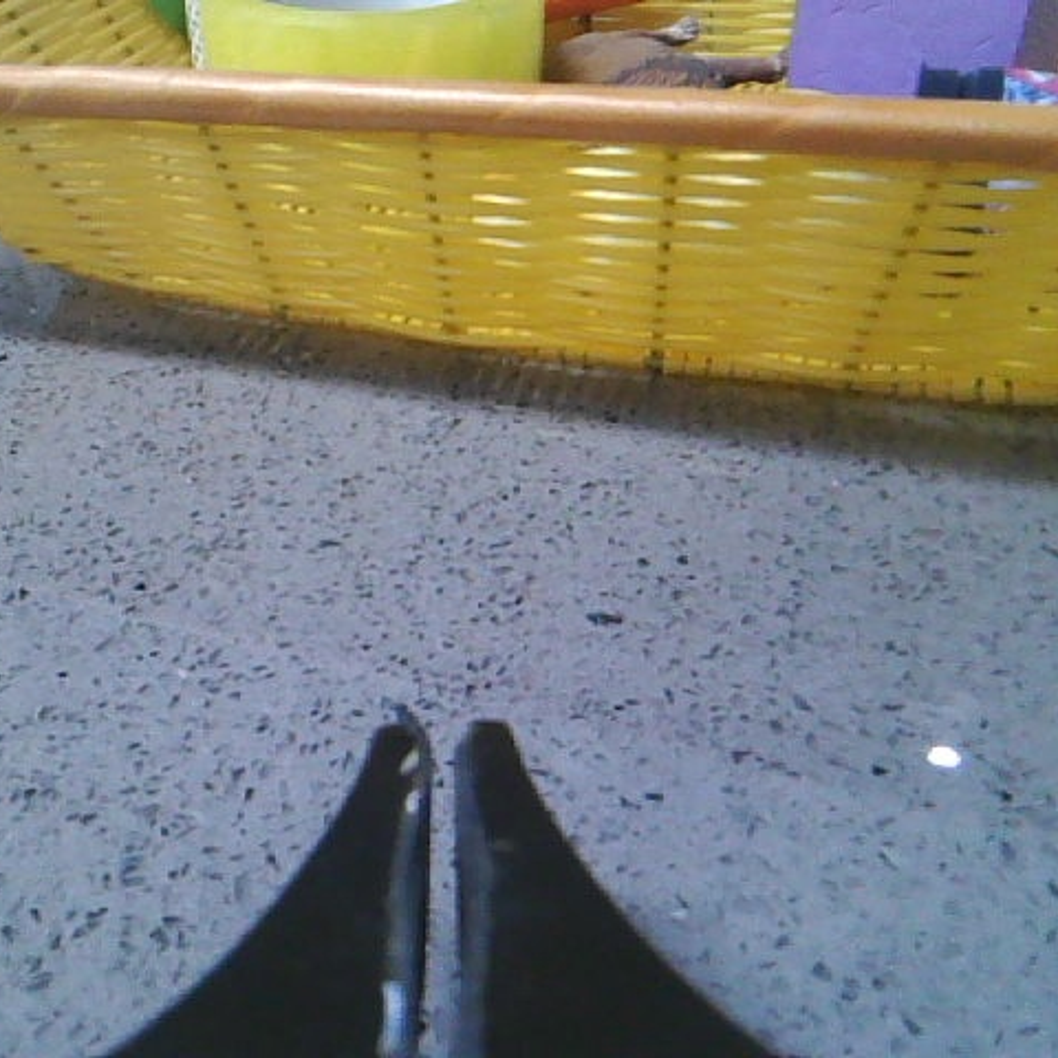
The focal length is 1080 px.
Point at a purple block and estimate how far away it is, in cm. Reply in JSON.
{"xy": [909, 38], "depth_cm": 29.8}
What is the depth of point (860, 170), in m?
0.178
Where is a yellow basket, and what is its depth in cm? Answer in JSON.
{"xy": [448, 221], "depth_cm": 21.6}
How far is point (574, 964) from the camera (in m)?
0.071
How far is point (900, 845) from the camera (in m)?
0.156
